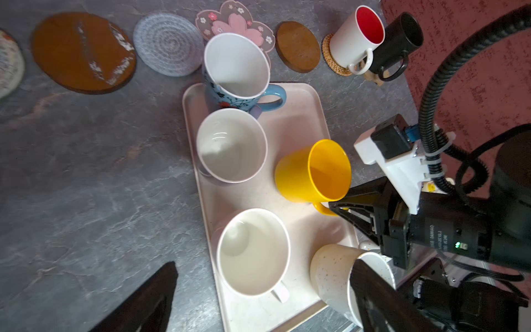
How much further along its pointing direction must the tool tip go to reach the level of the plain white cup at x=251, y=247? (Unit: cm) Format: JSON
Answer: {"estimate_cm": 13.5}
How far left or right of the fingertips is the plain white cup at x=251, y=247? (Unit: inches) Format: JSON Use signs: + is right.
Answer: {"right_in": -0.7}
